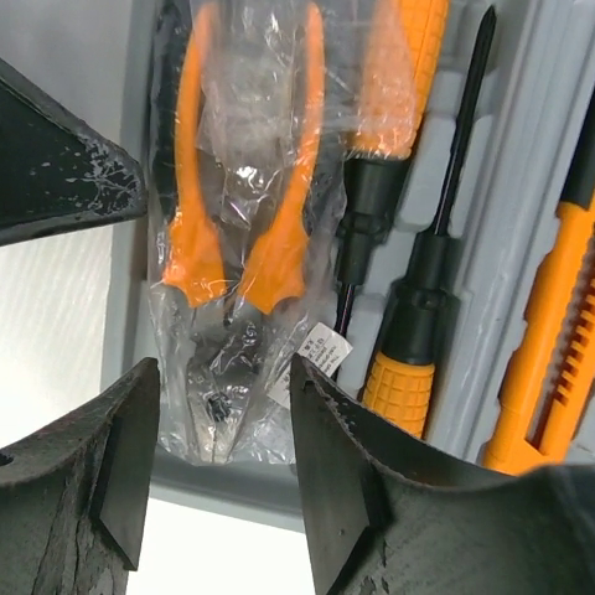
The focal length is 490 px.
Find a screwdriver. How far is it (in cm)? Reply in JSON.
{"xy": [377, 174], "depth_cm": 15.2}
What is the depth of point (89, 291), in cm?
19.4
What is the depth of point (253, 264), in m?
0.156
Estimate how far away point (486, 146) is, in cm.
14.2
